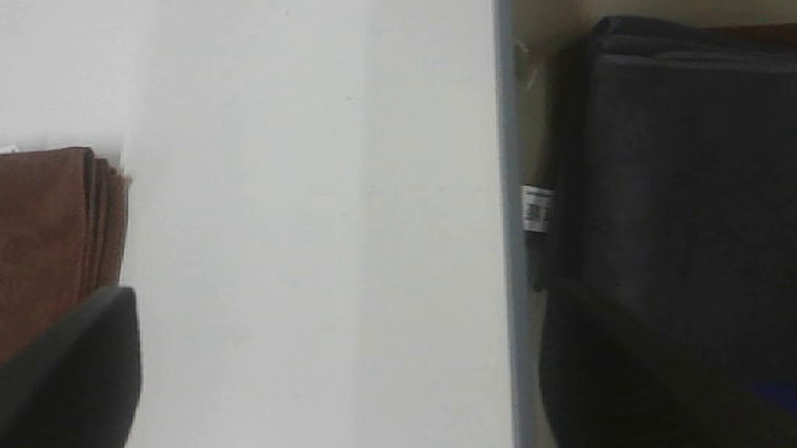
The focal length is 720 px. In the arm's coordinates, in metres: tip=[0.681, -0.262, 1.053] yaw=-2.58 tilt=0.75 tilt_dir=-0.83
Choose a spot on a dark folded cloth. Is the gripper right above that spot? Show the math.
Dark folded cloth: at (682, 175)
Going straight down, the gripper lands at: (411, 402)
Error right in the picture ≈ 0.152 m
Error up in the picture ≈ 0.114 m
Picture right, in the arm's axes = (cos(yaw), sin(yaw)) = (cos(-2.58), sin(-2.58)) = (-0.846, -0.533)
Picture up, in the arm's axes = (-sin(yaw), cos(yaw)) = (0.533, -0.846)
Move = error right × picture right + error up × picture up = 0.152 × (-0.846, -0.533) + 0.114 × (0.533, -0.846) = (-0.068, -0.177) m
Goal = tip + move = (0.681, -0.262) + (-0.068, -0.177) = (0.613, -0.439) m
Length of the move = √((-0.068)² + (-0.177)²) = 0.190 m
Lined up (within 0.02 m)? 0.190 ≥ 0.02, so no
